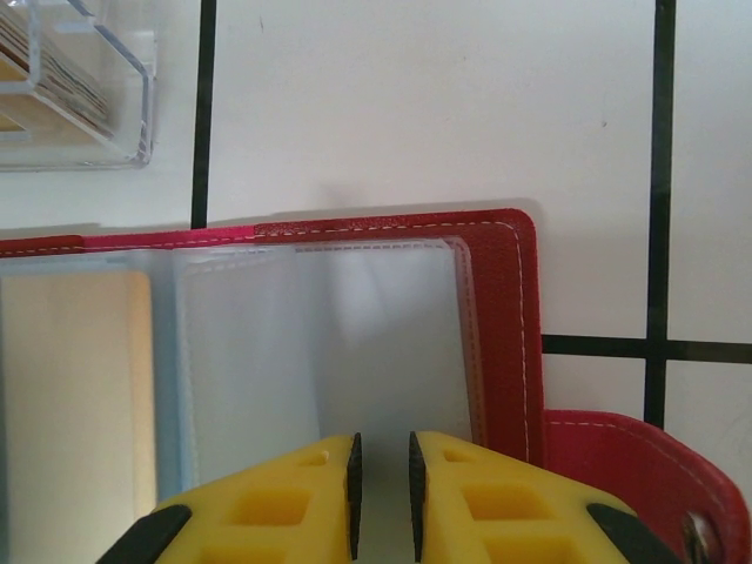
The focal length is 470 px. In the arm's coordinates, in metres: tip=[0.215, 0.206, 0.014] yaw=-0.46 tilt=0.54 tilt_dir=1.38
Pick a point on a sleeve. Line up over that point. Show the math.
Sleeve: pixel (317, 353)
Spot straight below the gripper: (386, 457)
Gap right in the picture ~ -0.014 m
Gap up in the picture ~ 0.021 m
Picture right, in the arm's axes = (cos(yaw), sin(yaw)) = (cos(-0.46), sin(-0.46)) = (0.896, -0.444)
Picture up, in the arm's axes = (-sin(yaw), cos(yaw)) = (0.444, 0.896)
Move = gap right * picture right + gap up * picture up = -0.014 * (0.896, -0.444) + 0.021 * (0.444, 0.896) = (-0.003, 0.025) m
Target = tip + move = (0.215, 0.206) + (-0.003, 0.025) = (0.212, 0.231) m
Length of the move = sqrt((-0.003)**2 + 0.025**2) = 0.025 m
Lined up before the move (within 0.02 m)? 0.025 >= 0.02, so no
